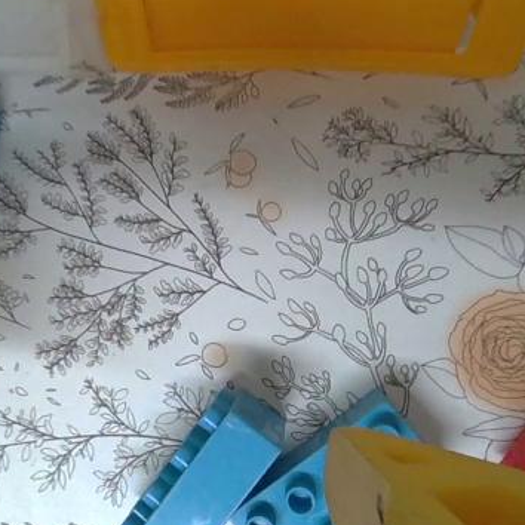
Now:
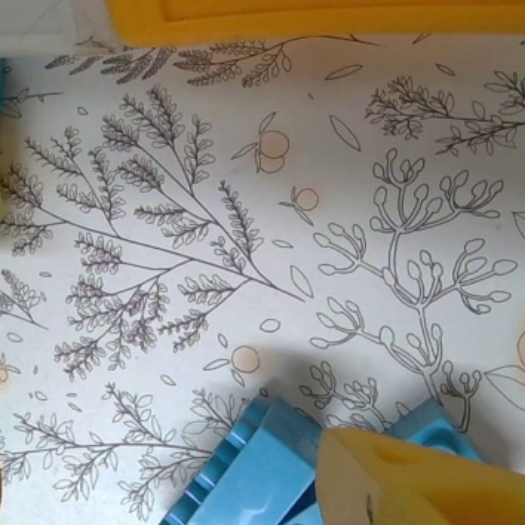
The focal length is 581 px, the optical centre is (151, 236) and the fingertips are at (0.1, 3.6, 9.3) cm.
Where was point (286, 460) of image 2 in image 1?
[253, 442]
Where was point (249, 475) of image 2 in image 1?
[219, 457]
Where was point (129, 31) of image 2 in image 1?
[120, 58]
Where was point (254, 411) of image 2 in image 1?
[223, 401]
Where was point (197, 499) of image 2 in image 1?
[171, 480]
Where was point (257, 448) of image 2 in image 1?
[226, 432]
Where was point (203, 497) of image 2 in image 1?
[177, 478]
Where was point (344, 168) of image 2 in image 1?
[304, 185]
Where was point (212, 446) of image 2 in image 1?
[182, 435]
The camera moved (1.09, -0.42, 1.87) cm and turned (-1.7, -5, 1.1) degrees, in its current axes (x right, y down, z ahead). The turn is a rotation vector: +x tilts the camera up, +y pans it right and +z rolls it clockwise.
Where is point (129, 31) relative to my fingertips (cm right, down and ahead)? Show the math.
Match in image 1: (120, 58)
Lens distortion: small
Without the rotation = (120, 58) rotated by (1.7, 5, -1.1) degrees = (167, 39)
Disparity in x = 167 - 129 = 38 px
Pixels from centre = 167 - 151 = 16 px
Depth = (focal length * move right - pixels from centre * move ahead) / disparity = (581 * 1.09 - 16 * 1.87) / 38 = (633.29 - 29.92) / 38 = 603.37 / 38 = 15.9 cm
Right of the camera = (x - centre x) * depth / focal length = (129 - 151) * 15.9 / 581 = -0.6 cm
Down from the camera = (y - centre y) * depth / focal length = (31 - 236) * 15.9 / 581 = -5.6 cm
From the fingertips = (right, down, depth) - fingertips = (-0.6, -5.6, 15.9) - (0.1, 3.6, 9.3) = (-0.7, -9.2, 6.6) cm
Is that point where the fingertips would close? no
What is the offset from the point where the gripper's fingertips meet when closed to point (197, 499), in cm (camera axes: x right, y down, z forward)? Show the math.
Match in image 1: (171, 480)
Lens distortion: small
Without the rotation = (171, 480) rotated by (1.7, 5, -1.1) degrees = (226, 461)
Disparity in y = 461 - 499 = -38 px
Pixels from centre = 461 - 236 = 225 px
Depth = (focal length * move down - pixels from centre * move ahead) / disparity = (581 * (-0.42) - 225 * 1.87) / (-38) = (-244.02 - 420.75) / (-38) = -664.77 / (-38) = 17.5 cm
Right of the camera = (x - centre x) * depth / focal length = (197 - 151) * 17.5 / 581 = 1.4 cm
Down from the camera = (y - centre y) * depth / focal length = (499 - 236) * 17.5 / 581 = 7.9 cm
From the fingertips = (right, down, depth) - fingertips = (1.4, 7.9, 17.5) - (0.1, 3.6, 9.3) = (1.3, 4.3, 8.2) cm
Is that point where the fingertips would close? no
